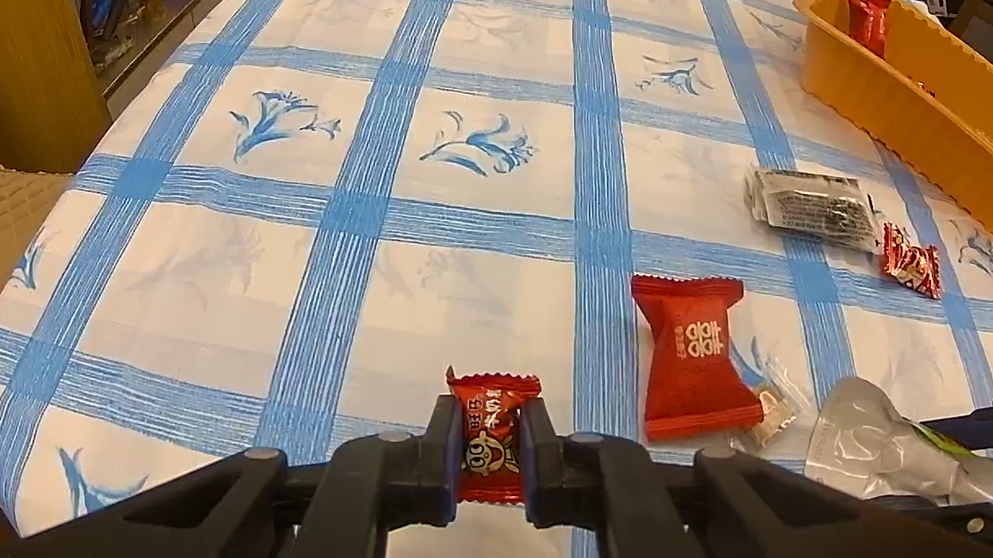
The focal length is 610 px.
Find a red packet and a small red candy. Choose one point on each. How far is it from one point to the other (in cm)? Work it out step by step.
Red packet: pixel (489, 468), depth ≈ 13.4 cm
Small red candy: pixel (906, 263), depth ≈ 29.4 cm
Offset across the image ≈ 24.4 cm
Depth offset = 29.4 − 13.4 = 16.0 cm
Distance = √(offset across the image² + depth offset²) = √(24.4² + 16.0²) = 29.2 cm
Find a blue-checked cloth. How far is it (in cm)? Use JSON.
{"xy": [425, 148], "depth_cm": 31.5}
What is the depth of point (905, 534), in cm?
5.9
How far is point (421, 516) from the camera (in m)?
0.092
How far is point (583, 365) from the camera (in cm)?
24.7
